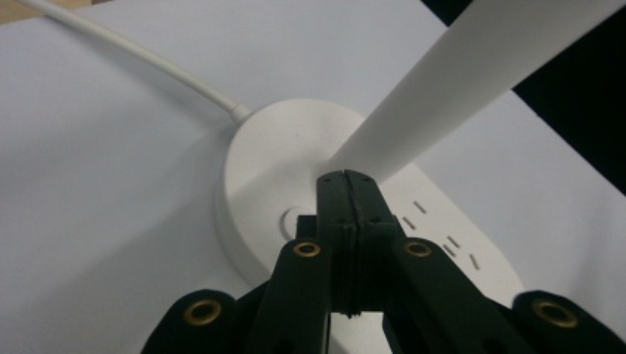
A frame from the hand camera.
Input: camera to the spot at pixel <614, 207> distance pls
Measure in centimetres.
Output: 29.8cm.
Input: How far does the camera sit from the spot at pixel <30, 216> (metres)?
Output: I'd say 0.121m.
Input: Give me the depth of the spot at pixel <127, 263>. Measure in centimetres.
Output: That's 12.7cm.
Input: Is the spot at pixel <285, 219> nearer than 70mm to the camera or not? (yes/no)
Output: No.
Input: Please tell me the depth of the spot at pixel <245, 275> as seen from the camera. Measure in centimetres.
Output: 13.7cm from the camera.
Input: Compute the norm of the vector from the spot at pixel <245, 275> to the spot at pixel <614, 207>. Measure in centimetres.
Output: About 35.0cm apart.
